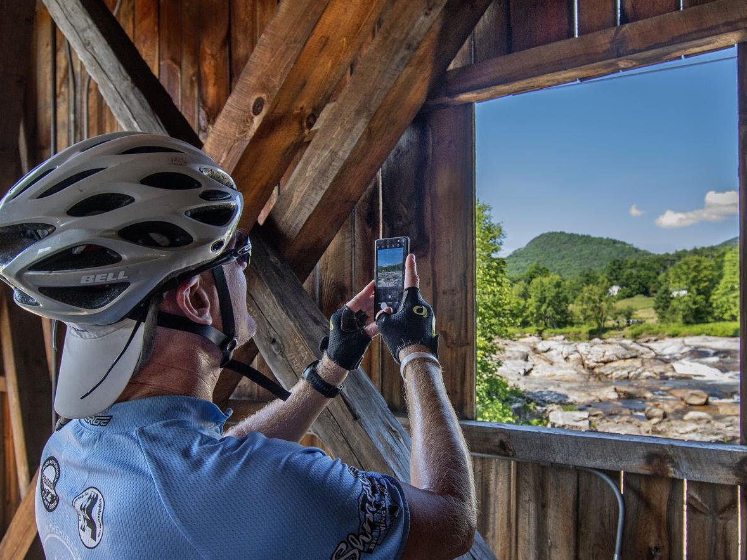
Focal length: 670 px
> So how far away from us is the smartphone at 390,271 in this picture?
approx. 116.1 centimeters
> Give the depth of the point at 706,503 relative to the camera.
approx. 133.4 centimeters
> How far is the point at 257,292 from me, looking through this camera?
approx. 136.6 centimeters
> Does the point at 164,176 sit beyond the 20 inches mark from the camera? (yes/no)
yes
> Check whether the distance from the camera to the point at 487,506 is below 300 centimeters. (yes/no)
yes
